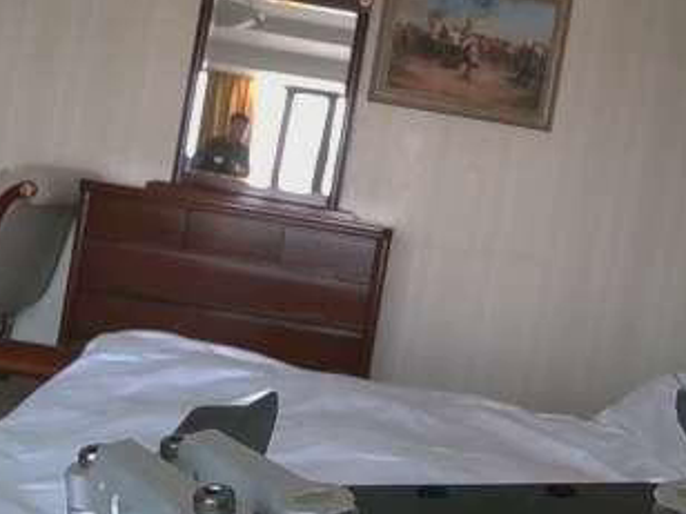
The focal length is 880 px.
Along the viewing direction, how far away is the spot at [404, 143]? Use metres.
3.61

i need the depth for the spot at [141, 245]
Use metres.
3.21

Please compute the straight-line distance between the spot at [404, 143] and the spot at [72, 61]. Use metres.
1.38

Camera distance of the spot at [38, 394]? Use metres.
1.40

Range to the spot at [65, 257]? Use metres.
3.57

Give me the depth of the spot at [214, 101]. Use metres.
3.58

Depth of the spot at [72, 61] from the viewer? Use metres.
3.62

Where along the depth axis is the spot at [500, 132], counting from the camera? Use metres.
3.60

